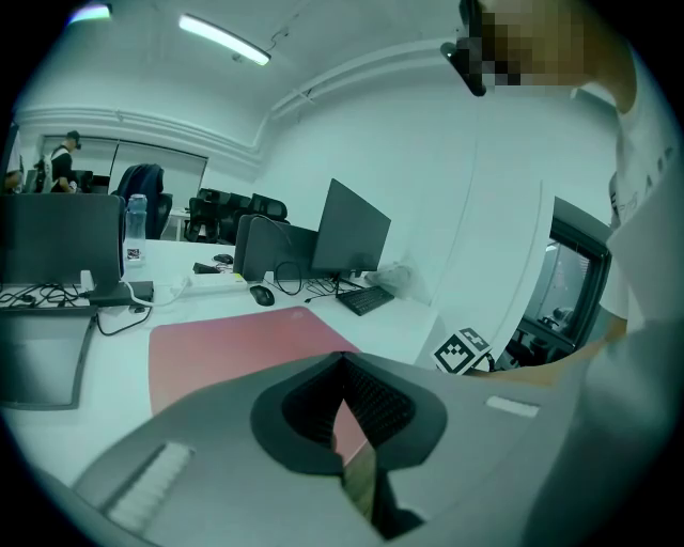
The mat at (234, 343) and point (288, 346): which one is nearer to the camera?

mat at (234, 343)

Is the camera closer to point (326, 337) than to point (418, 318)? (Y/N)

Y

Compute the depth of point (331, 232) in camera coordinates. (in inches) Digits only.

24.6

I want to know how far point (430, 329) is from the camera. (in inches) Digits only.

26.3

